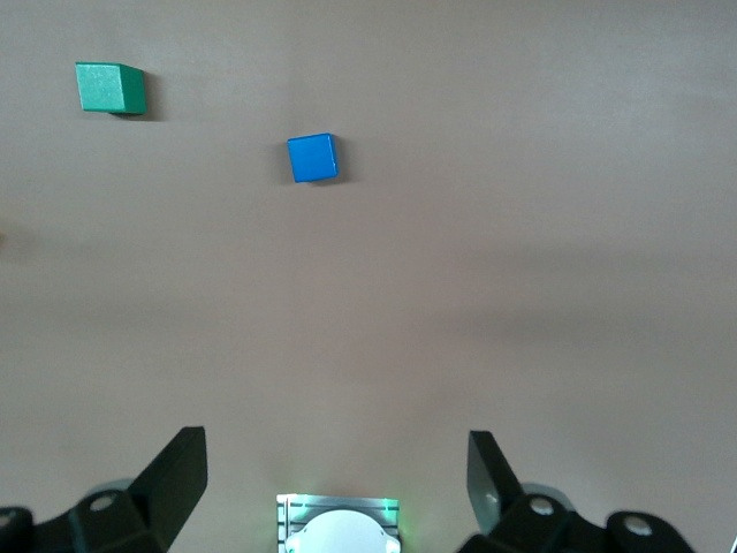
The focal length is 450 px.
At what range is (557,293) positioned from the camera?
0.612 meters

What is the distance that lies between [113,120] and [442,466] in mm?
665

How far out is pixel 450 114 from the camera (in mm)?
543

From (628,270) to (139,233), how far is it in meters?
0.655

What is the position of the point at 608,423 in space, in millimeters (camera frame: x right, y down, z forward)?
(361, 221, 674)

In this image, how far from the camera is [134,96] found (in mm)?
506

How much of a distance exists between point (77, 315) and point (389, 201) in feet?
1.503

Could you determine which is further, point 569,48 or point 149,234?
point 149,234

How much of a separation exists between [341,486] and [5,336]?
21.09 inches

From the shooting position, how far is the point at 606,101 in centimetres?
54.0

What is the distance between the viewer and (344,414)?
664 mm

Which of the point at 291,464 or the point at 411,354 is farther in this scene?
the point at 291,464

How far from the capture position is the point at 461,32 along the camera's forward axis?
20.34 inches

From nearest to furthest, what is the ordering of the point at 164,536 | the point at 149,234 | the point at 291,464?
the point at 164,536 < the point at 149,234 < the point at 291,464

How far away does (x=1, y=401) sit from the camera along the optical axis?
651mm

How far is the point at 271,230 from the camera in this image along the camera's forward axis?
582 mm

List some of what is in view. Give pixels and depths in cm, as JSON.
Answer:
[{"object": "small green cube", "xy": [111, 89], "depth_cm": 48.2}, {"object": "small solid blue cube", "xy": [313, 158], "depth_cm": 51.0}]

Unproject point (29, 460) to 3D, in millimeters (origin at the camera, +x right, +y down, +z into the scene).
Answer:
(-528, 281, 682)
